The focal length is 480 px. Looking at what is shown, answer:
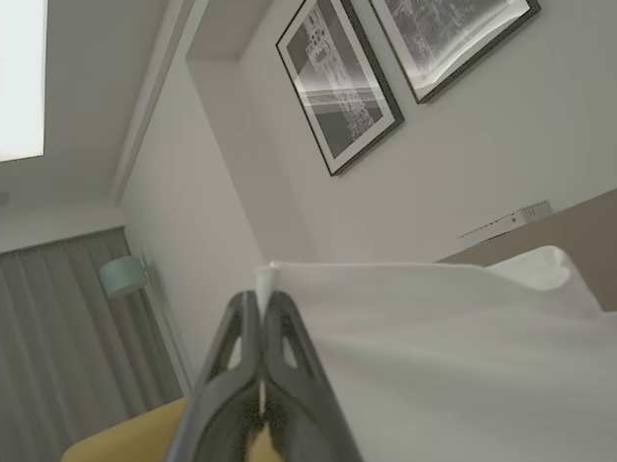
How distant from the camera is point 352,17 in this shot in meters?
1.767

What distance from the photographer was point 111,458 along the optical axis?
2346mm

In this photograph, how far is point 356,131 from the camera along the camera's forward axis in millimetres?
1823

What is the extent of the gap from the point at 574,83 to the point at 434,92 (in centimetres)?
40.0

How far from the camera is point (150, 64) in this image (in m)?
2.457

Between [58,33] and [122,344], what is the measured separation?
2.180m

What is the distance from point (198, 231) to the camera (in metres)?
2.511

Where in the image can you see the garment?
(466, 404)

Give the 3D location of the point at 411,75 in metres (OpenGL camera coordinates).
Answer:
(0.324, 0.494, -1.610)

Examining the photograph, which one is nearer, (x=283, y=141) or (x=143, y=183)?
(x=283, y=141)

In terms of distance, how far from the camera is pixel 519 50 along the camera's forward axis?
1354 millimetres

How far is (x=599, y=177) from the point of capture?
124.9 centimetres

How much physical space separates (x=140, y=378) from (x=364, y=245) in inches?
89.37

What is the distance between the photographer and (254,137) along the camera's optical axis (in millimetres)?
2223

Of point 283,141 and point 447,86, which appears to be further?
point 283,141

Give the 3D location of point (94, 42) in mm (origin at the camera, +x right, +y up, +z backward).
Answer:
(-998, 882, -2210)

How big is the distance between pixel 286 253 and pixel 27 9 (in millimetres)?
1535

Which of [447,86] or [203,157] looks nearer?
[447,86]
